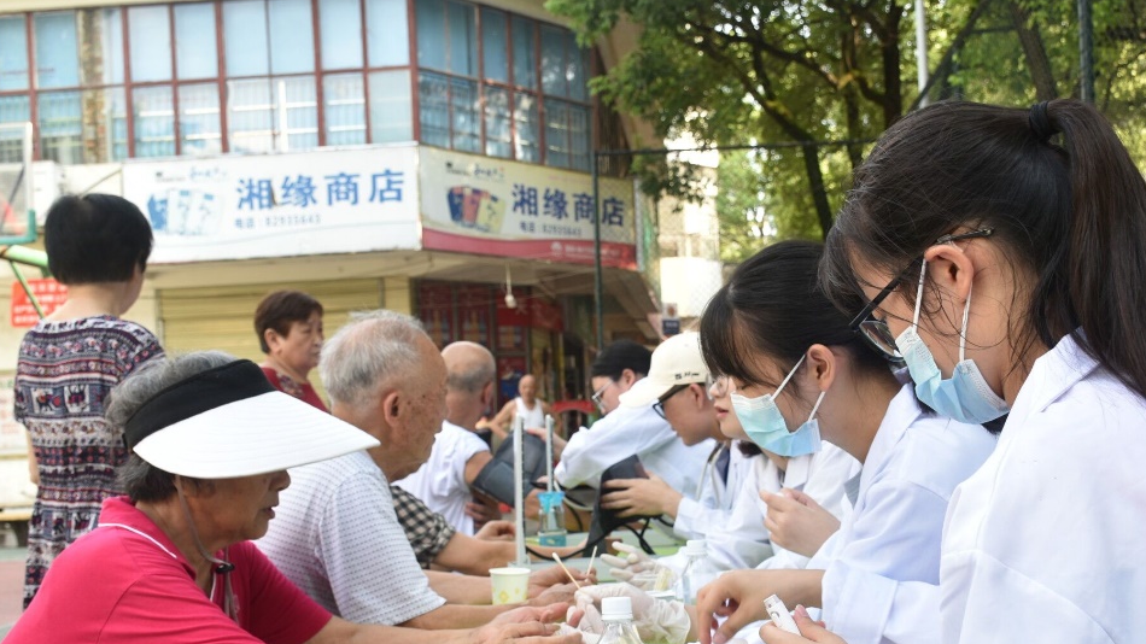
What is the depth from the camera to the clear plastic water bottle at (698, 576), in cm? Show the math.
Edges: (693, 539), (693, 604)
Physical span across the view: about 16.9 cm
Span in the image = 604 - 539 = 65 px
Focal length: about 1270 px
Distance = focal length * physical span / span in the image = 1270 * 16.9 / 65 = 330.2 cm
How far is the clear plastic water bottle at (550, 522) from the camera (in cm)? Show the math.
Edges: (553, 490), (552, 546)
Physical span across the view: about 23.5 cm
Span in the image = sqrt((553 - 552)^2 + (546 - 490)^2) = 56 px
Distance = focal length * physical span / span in the image = 1270 * 23.5 / 56 = 532.9 cm
